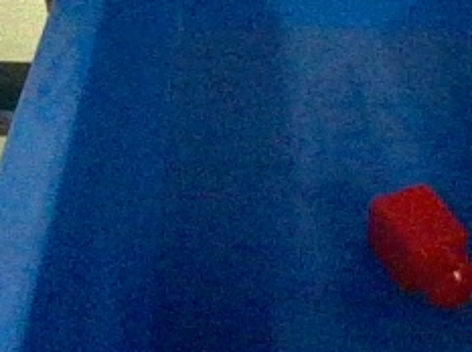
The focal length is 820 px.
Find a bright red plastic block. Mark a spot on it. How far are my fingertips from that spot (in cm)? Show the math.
Where the fingertips would meet: pixel (308, 310), depth ≈ 10.1 cm
Bright red plastic block: pixel (414, 233), depth ≈ 37.8 cm
Forward = object depth - fingertip depth = 37.8 - 10.1 = 27.7 cm
Right of the fingertips ≈ 7.3 cm
Down from the fingertips ≈ 2.7 cm
Total distance = sqrt(forward^2 + right^2 + down^2) = sqrt(27.7^2 + 7.3^2 + 2.7^2) = 28.8 cm
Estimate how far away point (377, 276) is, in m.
0.403
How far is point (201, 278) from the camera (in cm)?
40.3
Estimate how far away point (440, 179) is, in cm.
46.4
